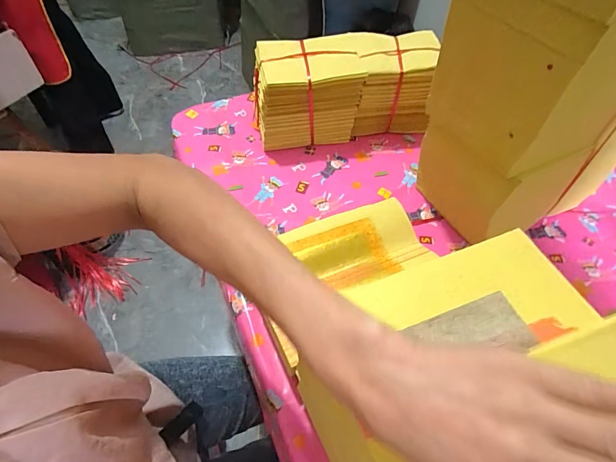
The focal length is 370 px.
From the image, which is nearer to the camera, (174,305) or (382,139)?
(382,139)

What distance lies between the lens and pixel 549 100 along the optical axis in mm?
356

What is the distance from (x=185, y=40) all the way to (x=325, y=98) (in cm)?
179.0

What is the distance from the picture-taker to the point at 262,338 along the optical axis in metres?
0.473

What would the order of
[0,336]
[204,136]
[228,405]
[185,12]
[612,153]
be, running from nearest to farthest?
[0,336] → [612,153] → [228,405] → [204,136] → [185,12]

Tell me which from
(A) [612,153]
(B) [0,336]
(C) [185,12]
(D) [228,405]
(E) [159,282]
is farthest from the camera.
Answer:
(C) [185,12]

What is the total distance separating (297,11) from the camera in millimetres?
1257

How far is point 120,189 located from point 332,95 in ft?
1.369

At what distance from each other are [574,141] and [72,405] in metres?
0.537

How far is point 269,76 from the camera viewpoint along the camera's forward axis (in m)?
0.605

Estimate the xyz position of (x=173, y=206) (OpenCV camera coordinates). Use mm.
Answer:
(-98, -18, 262)

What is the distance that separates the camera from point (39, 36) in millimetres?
1230

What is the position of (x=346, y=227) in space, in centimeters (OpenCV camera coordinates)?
(5.1, -0.5, 49.0)

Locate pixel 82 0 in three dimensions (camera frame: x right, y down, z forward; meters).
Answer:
(-1.273, -1.299, 2.014)

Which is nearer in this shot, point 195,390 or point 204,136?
point 195,390

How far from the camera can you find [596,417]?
6.48 inches

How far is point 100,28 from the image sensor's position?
2.004 metres

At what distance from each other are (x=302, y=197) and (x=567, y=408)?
19.02 inches

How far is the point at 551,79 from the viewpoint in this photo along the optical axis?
34.5 centimetres

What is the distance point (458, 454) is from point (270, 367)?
32.3cm

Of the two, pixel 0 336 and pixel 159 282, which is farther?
pixel 159 282

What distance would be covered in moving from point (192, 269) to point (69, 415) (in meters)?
1.126

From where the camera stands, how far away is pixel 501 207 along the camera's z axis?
1.543 feet
